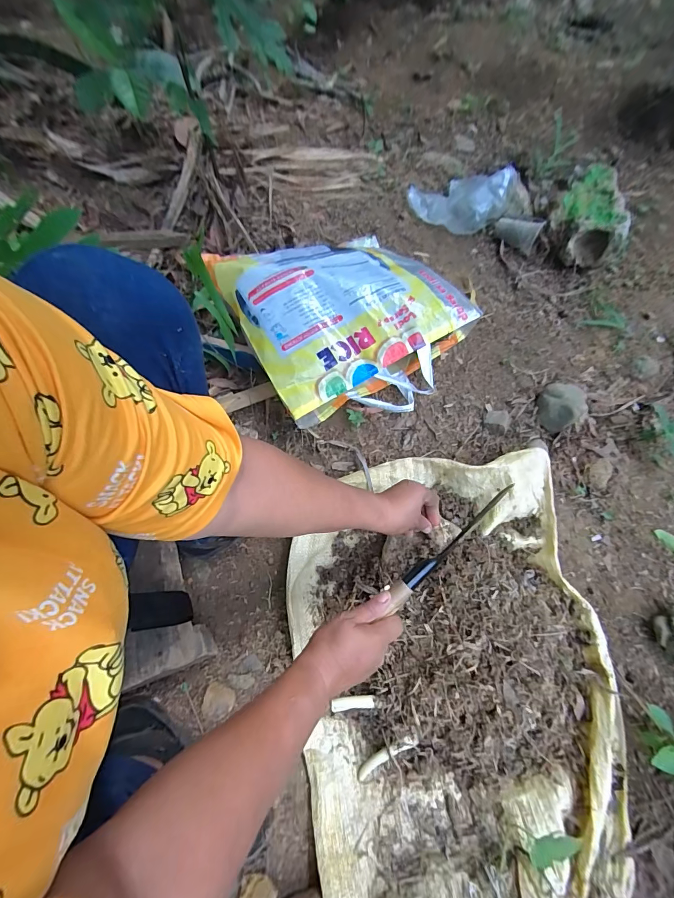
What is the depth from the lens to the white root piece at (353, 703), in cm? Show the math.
Edges: (330, 706), (375, 701)
True size parallel to the image plane: about 5.8 cm
Size in the image = sqrt((375 - 330)^2 + (706 - 701)^2) = 45 px
Focal length: about 370 px
Distance from the camera = focal length * true size / size in the image = 370 * 5.8 / 45 = 47.7 cm
